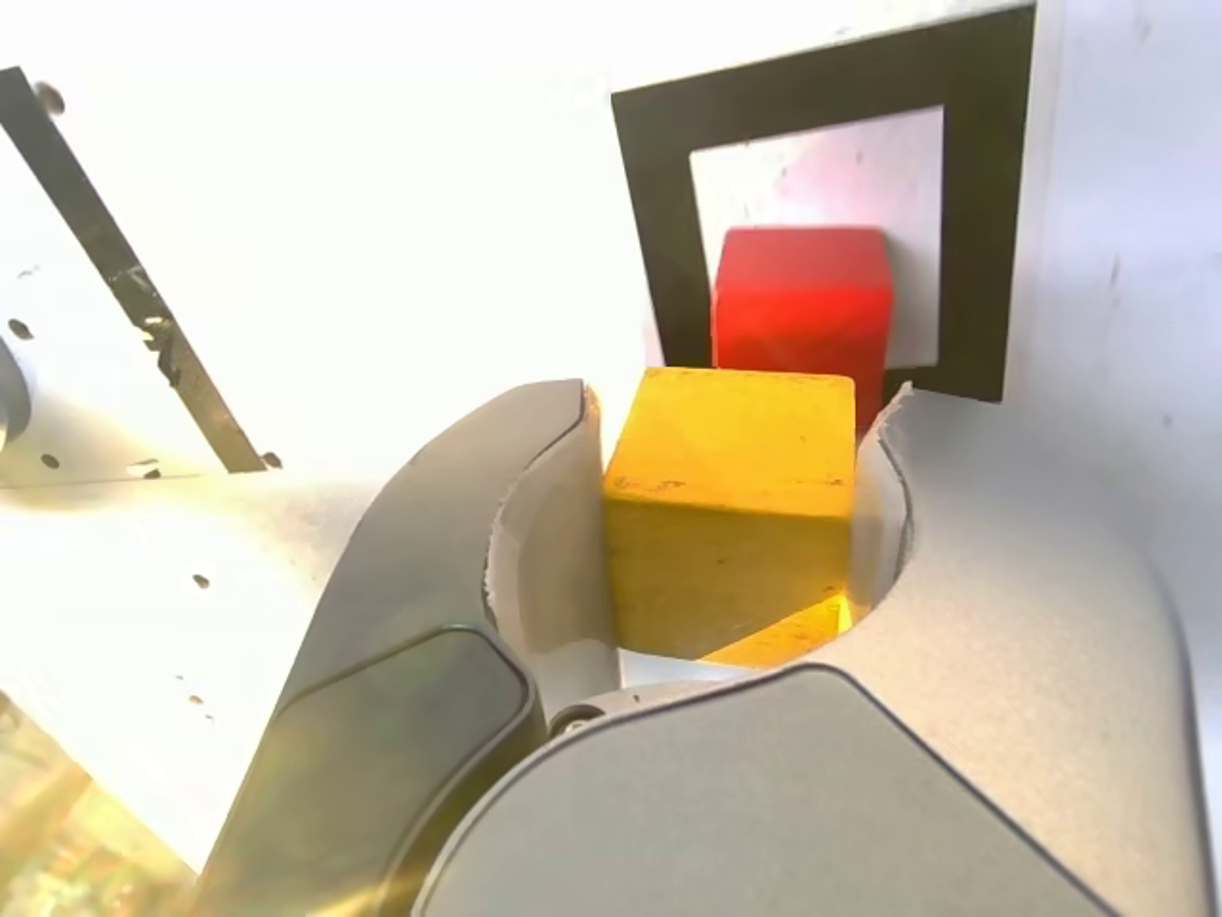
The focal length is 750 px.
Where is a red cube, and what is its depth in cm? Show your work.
Location: (806, 302)
Endpoints: (713, 329), (890, 329)
Size in the image = 890 - 713 = 177 px
True size ≈ 3.8 cm
Distance = focal length · true size / size in the image = 750 · 3.8 / 177 = 16.1 cm
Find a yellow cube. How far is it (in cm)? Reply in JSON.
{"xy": [730, 503], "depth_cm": 11.5}
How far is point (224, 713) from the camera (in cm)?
43.0
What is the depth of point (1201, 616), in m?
0.25
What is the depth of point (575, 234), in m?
0.21
